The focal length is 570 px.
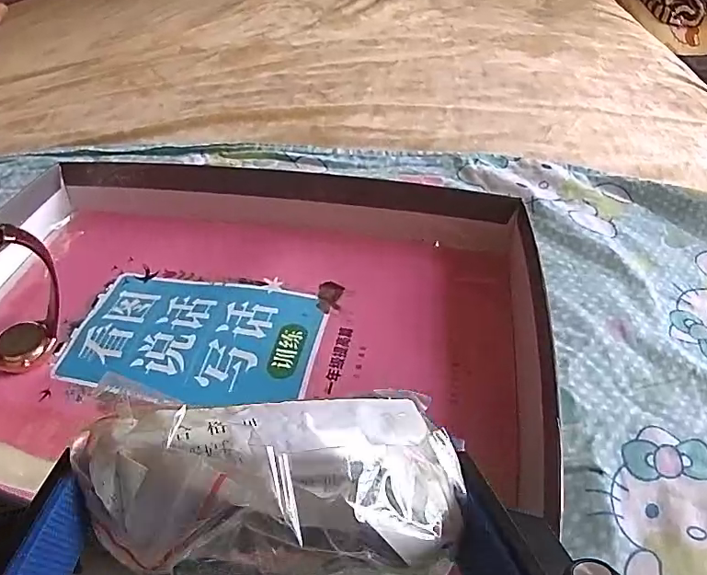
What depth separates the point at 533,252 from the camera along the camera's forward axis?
10.60 inches

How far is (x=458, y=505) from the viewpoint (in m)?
0.099

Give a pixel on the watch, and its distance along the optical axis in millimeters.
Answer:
(14,302), 277 millimeters

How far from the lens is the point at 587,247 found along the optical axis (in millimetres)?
329

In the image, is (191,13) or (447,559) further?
(191,13)

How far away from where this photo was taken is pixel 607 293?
0.978ft

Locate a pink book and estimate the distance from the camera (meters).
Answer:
(363,302), 0.288 meters

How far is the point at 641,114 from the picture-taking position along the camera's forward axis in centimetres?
53.3

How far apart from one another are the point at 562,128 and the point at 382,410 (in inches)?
17.40

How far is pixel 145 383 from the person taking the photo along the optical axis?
0.236 metres

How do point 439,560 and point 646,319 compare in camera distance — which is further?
point 646,319

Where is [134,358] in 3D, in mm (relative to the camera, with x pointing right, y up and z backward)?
(-101, -33, -246)

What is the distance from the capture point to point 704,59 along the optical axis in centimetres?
118.9

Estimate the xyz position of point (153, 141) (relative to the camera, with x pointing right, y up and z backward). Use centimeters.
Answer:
(-15.8, 12.0, -42.5)

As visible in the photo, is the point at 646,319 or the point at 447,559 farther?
the point at 646,319

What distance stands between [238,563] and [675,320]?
0.285 meters

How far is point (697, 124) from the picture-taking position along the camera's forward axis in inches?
20.60

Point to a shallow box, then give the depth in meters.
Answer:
[538,357], 0.227 meters

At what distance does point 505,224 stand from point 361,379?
0.132m

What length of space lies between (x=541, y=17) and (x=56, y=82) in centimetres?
72.2
